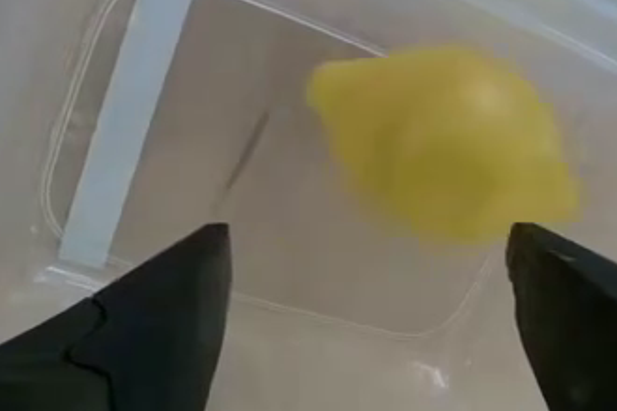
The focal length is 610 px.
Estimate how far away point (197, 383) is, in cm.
8.7
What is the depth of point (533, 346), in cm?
9.4
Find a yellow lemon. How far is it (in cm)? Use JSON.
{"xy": [430, 103], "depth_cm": 15.1}
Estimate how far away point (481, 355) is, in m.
0.193
